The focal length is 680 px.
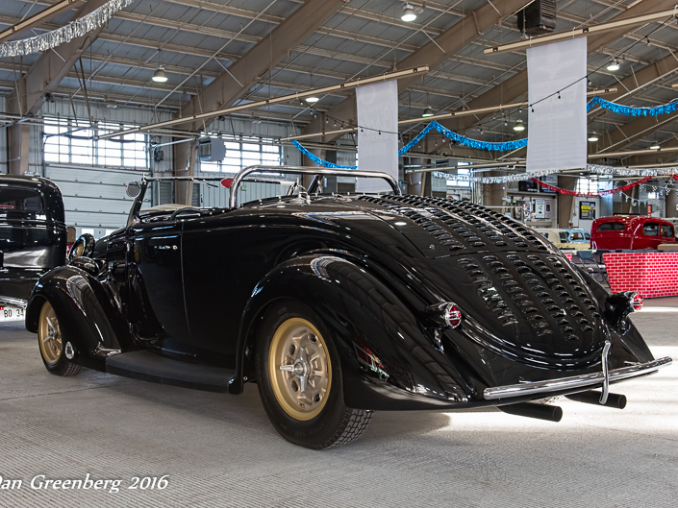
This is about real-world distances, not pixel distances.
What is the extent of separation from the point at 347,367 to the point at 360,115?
46.4 ft

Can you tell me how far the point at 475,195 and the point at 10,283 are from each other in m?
32.2

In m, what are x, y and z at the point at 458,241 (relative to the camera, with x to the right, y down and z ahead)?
(0.61, -0.06, 3.49)

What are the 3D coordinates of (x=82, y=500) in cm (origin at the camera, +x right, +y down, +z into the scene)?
(-96, 93, 256)

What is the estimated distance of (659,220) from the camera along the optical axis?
2513 centimetres

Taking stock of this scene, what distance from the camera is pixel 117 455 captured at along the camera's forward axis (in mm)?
3118

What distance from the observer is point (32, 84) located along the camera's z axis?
2247 centimetres

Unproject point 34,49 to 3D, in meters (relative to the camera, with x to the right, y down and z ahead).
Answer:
(-5.45, -3.66, 12.19)

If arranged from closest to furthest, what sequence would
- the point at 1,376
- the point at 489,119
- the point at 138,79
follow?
the point at 1,376 → the point at 138,79 → the point at 489,119

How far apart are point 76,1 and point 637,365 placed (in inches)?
402

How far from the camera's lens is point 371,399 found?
9.34 feet

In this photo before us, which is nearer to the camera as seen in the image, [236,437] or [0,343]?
[236,437]

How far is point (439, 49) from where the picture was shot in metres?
23.0

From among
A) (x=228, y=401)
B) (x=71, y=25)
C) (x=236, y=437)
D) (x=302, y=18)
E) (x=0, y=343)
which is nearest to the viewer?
(x=236, y=437)

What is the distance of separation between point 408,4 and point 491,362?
15706 mm

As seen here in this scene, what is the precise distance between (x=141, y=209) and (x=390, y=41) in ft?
63.3

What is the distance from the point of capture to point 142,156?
27.7m

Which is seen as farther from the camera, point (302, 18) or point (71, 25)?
point (302, 18)

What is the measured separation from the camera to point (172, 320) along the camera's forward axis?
4228 mm

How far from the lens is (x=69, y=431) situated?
3.54 meters

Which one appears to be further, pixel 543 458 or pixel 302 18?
pixel 302 18

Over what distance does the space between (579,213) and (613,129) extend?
784cm

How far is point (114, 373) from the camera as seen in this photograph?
167 inches
